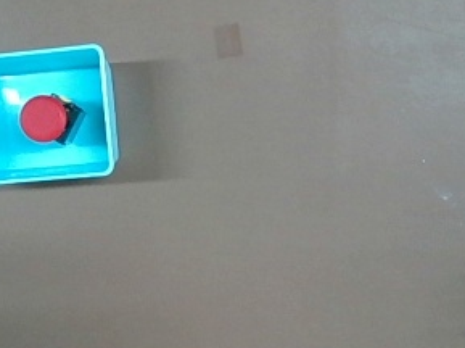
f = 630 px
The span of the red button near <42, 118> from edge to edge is 0.039 metres.
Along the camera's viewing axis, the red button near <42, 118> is 0.502 metres out.
